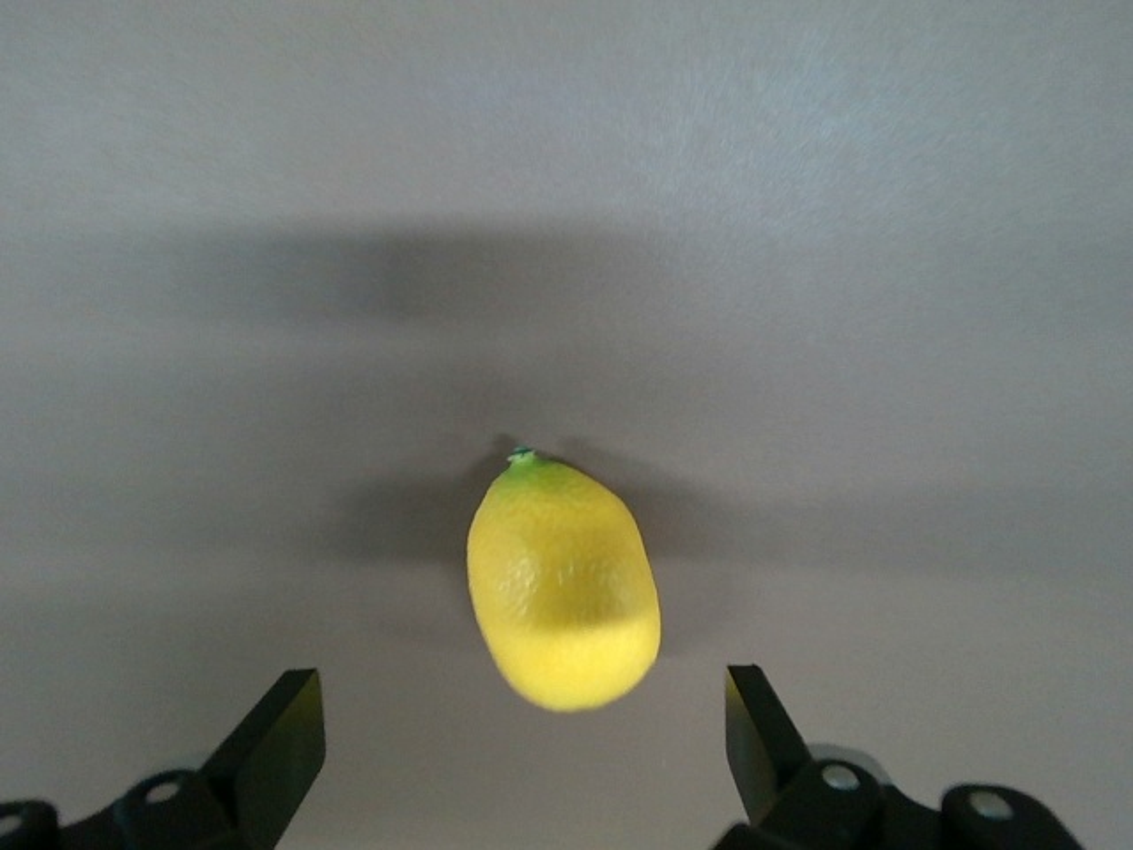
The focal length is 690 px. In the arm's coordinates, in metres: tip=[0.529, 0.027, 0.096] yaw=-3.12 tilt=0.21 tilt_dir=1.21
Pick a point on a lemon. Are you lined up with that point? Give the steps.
Lemon: at (560, 576)
Where the gripper would land: (543, 585)
Offset right in the image: about 0.005 m
Offset up in the image: about 0.002 m
Image right, in the arm's axes = (cos(yaw), sin(yaw)) = (cos(-3.12), sin(-3.12)) = (-1.000, -0.022)
Image up, in the arm's axes = (-sin(yaw), cos(yaw)) = (0.022, -1.000)
Move = offset right * image right + offset up * image up = 0.005 * (-1.000, -0.022) + 0.002 * (0.022, -1.000) = (-0.005, -0.002) m
New position = tip + move = (0.529, 0.027) + (-0.005, -0.002) = (0.524, 0.025) m
Length of the move = sqrt((-0.005)^2 + (-0.002)^2) = 0.005 m
Lined up (within 0.02 m)? 0.005 < 0.02, so yes
